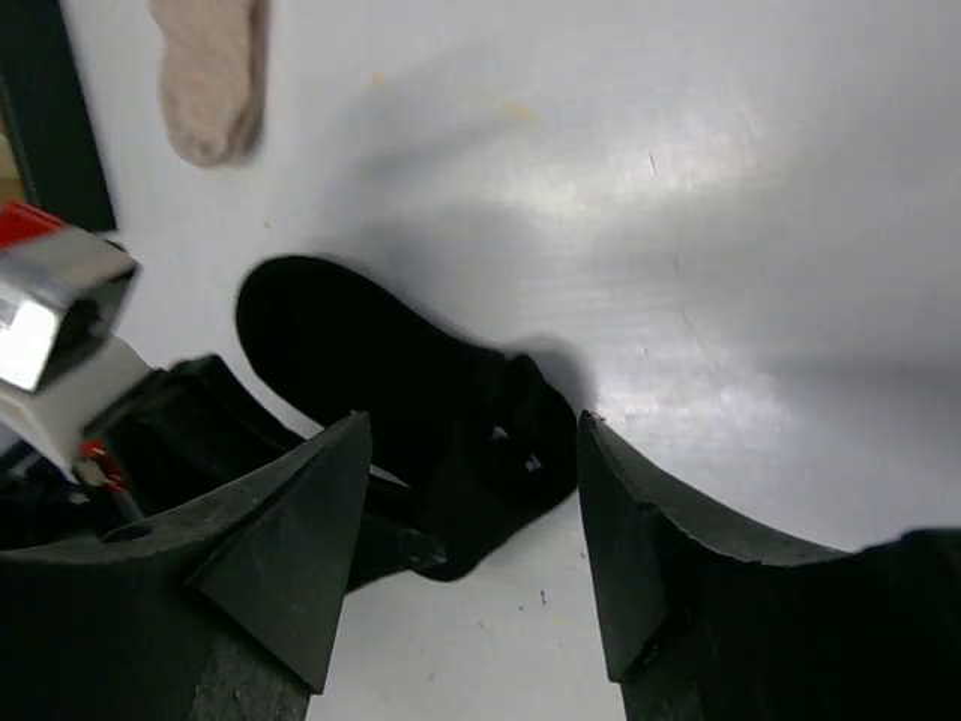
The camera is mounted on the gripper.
(1) What distance is the beige sock seen at (210,74) from the robot's fingertips?
Solution: 25.1 centimeters
